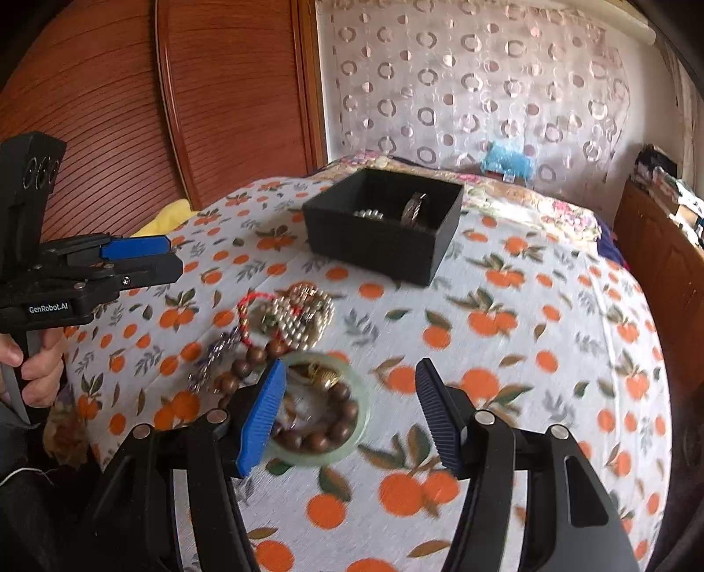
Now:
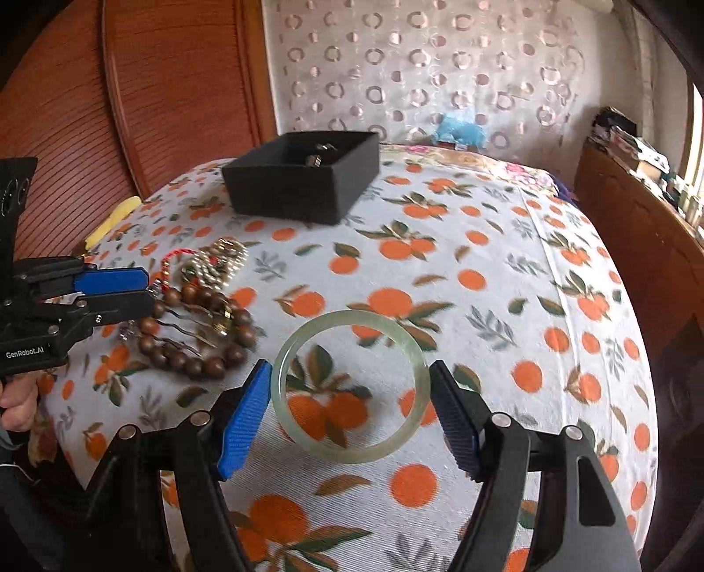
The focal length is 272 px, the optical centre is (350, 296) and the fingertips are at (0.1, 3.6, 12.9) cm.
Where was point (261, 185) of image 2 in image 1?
[349, 234]
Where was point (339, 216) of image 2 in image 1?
[430, 280]
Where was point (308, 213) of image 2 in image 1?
[397, 270]
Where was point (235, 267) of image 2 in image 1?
[322, 325]
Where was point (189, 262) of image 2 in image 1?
[269, 310]
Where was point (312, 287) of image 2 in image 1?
[407, 359]
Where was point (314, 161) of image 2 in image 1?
[410, 219]
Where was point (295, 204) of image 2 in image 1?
[384, 259]
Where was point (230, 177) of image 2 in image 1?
[312, 217]
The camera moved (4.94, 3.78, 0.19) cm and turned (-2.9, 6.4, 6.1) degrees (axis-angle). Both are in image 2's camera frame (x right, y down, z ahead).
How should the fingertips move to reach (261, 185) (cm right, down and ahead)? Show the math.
Same point in image 1: (349, 234)
Lens distortion: too large to triangulate
Estimated depth ≈ 22.7 cm
Right of the camera ≈ -8.2 cm
Down from the camera ≈ -10.3 cm
Offset = (right, down, depth) − fingertips = (-8.2, -10.3, 22.7) − (0.1, 3.6, 12.9) = (-8.3, -13.9, 9.8) cm
Would closing now pinch that exact spot? no
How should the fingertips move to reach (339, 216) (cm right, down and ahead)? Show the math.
Same point in image 1: (430, 280)
Lens distortion: small
Corrected for the turn = (430, 280) rotated by (2.9, -6.4, -6.1) degrees = (395, 260)
Shift in x = 395 − 339 = 56 px
Pixels from centre = 395 − 350 = 45 px
Depth = (focal length × move right − pixels from centre × move ahead) / shift = (272 × 4.94 − 45 × 0.19) / 56 = (1343.68 − 8.55) / 56 = 1335.13 / 56 = 23.8 cm
Right of the camera ≈ -1.0 cm
Down from the camera ≈ -7.3 cm
Offset = (right, down, depth) − fingertips = (-1.0, -7.3, 23.8) − (0.1, 3.6, 12.9) = (-1.1, -10.9, 10.9) cm
Would closing now pinch that exact spot? no
